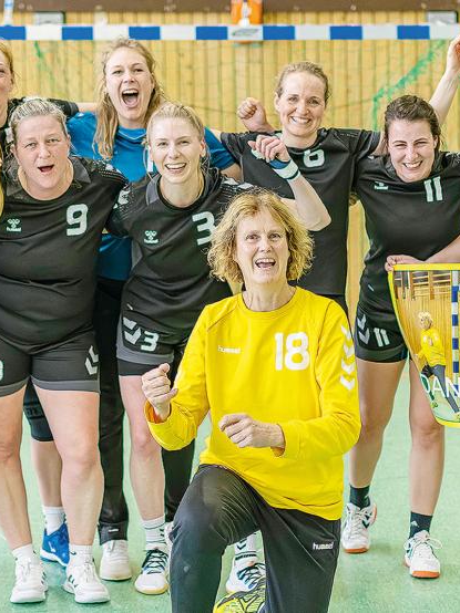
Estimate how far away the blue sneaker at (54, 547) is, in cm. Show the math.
Edges: (62, 522), (62, 566)
Physical size across the line of sight ≈ 17.0 cm
Size in pixels = 566 − 522 = 44 px
Focal length ≈ 970 px
Distance = focal length × physical size ÷ size in pixels = 970 × 17.0 ÷ 44 = 374.8 cm
